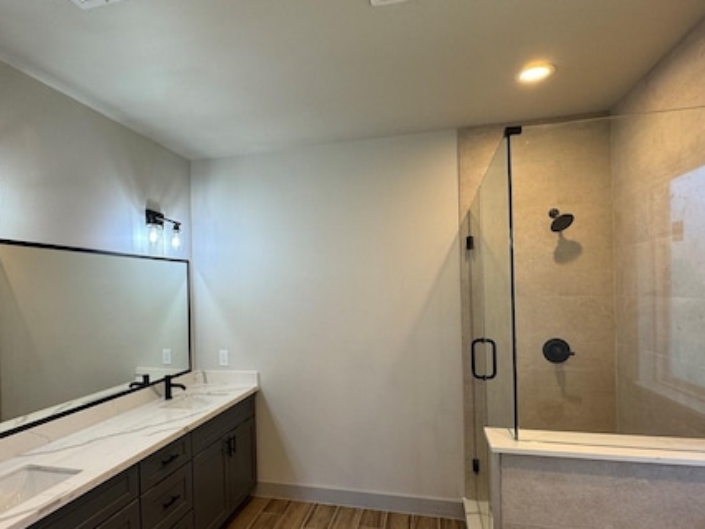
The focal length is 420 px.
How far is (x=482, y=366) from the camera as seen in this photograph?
2823 millimetres

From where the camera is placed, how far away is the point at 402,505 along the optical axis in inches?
117

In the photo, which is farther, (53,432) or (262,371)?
(262,371)

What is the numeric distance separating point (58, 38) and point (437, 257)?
2.44 meters

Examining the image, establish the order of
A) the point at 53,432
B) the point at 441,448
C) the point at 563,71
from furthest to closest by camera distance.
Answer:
1. the point at 441,448
2. the point at 563,71
3. the point at 53,432

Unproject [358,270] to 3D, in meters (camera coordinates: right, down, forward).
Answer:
(0.03, 0.05, 3.17)

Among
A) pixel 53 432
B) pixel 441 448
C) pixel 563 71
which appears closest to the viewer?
pixel 53 432

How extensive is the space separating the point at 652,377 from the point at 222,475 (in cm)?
261

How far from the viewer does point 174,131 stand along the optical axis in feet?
9.38

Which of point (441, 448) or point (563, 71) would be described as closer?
point (563, 71)

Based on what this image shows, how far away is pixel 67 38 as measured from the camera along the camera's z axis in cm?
178

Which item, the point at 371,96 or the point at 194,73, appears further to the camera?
the point at 371,96

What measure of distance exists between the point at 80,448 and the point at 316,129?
2.37 meters

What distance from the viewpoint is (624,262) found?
2.70 m

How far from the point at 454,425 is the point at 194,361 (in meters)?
2.06

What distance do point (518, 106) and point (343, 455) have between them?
2655 mm

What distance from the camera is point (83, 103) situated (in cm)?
238

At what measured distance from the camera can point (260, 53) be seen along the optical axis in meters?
2.01

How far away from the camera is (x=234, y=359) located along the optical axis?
329 cm

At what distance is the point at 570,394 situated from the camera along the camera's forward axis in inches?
106

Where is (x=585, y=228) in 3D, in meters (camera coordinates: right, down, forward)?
(1.45, -0.21, 2.86)

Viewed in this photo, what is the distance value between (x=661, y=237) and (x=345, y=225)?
1.86 m

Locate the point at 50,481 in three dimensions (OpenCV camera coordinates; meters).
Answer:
(-1.30, 0.93, 1.64)
